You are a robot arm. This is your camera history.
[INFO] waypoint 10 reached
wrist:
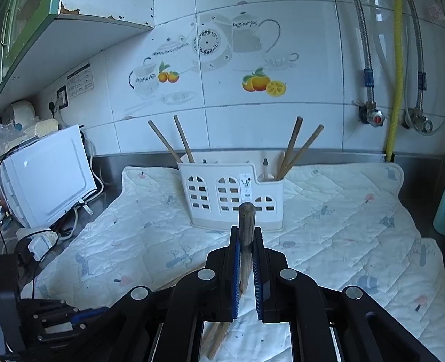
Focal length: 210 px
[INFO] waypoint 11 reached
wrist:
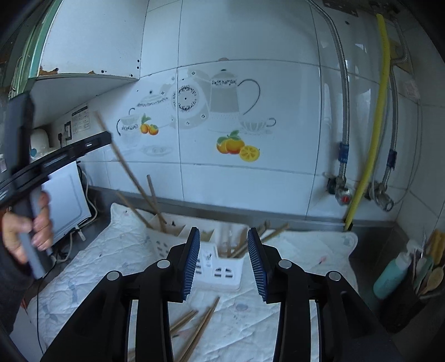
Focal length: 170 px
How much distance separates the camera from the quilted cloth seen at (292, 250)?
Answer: 0.39 meters
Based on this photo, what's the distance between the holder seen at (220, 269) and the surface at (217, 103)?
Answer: 0.35 meters
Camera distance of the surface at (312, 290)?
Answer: 0.06 meters
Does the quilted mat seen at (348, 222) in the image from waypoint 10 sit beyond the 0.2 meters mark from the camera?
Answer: yes
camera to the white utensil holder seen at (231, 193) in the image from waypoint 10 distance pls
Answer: 0.38 meters
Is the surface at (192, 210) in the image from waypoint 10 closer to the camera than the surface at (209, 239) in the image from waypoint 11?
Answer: no
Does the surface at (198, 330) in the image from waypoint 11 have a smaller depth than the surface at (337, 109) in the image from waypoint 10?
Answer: yes
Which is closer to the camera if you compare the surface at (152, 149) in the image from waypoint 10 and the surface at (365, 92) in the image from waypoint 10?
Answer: the surface at (365, 92) in the image from waypoint 10
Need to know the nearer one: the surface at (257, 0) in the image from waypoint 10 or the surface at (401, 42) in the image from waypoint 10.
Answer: the surface at (401, 42) in the image from waypoint 10
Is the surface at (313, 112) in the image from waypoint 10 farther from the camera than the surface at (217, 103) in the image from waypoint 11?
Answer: yes
